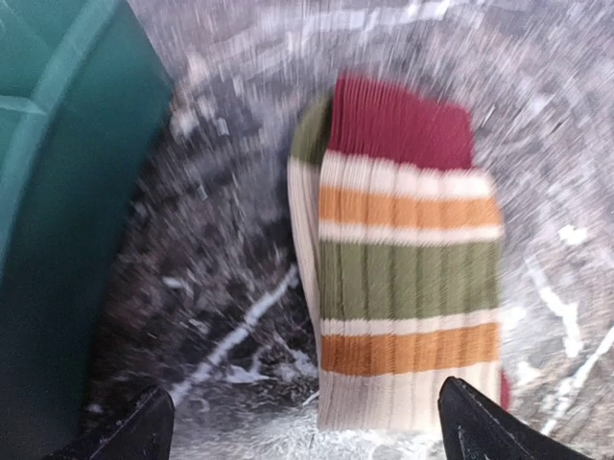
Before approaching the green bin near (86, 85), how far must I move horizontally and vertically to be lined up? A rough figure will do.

I'd say 8 cm left and 10 cm up.

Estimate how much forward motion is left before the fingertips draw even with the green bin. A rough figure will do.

4 cm.

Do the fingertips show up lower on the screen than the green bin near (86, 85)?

Yes.

